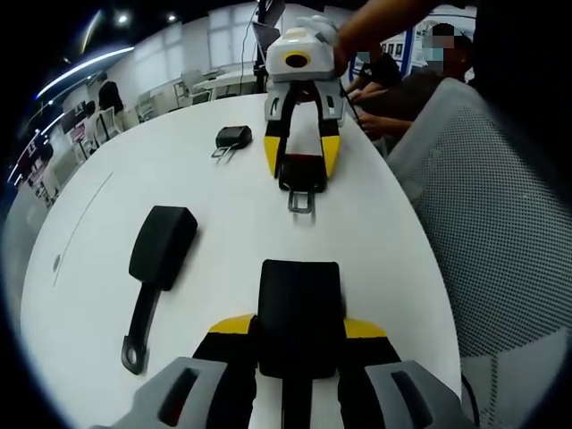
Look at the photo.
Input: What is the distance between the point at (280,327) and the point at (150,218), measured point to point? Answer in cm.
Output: approx 14.9cm
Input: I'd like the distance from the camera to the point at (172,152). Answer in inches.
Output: Around 10.8in.
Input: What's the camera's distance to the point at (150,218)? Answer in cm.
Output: About 13.8cm from the camera.
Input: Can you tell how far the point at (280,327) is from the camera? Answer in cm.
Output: The camera is 9.2cm from the point at (280,327).
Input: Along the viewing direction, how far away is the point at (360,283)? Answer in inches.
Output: 5.4in from the camera.
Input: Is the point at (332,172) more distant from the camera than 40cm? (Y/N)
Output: N
